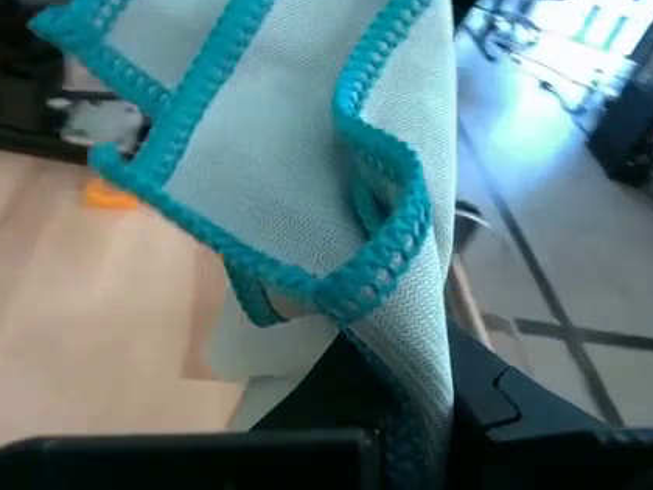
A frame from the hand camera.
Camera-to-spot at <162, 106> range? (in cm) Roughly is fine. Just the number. 8
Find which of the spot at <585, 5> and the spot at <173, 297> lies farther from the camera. spot at <585, 5>
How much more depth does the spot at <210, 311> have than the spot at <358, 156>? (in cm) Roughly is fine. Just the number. 29
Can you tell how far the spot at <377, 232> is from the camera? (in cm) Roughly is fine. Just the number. 7
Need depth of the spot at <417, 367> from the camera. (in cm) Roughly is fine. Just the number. 7
